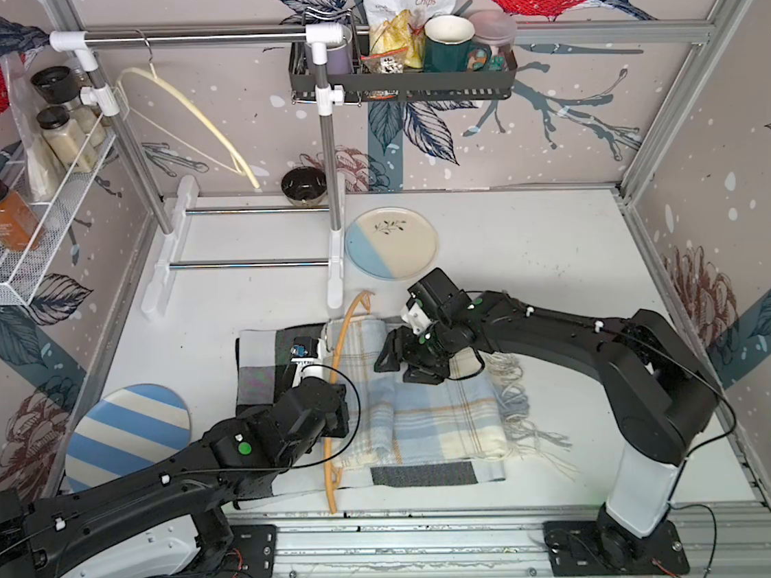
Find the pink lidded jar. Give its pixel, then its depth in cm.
(496, 29), 85.8 cm
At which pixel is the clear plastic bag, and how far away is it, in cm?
(47, 182), 72.4 cm
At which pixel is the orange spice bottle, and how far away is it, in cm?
(9, 215), 68.0 cm
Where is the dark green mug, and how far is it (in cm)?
(452, 44), 80.7 cm
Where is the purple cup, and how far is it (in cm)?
(340, 59), 83.3 cm
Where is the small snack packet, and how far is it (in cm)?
(384, 62), 85.9 cm
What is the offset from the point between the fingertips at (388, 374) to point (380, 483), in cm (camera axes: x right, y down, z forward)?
-1.7, 14.9, -8.9
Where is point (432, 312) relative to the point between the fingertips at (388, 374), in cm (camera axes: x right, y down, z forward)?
6.2, -12.8, -12.0
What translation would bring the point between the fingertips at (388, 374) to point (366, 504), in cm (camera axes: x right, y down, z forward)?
-4.0, 18.2, -8.8
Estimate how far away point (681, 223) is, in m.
1.095
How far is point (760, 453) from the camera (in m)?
0.883
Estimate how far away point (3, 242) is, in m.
0.673
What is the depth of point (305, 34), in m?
0.744
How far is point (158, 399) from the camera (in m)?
0.906
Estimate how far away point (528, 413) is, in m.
0.881
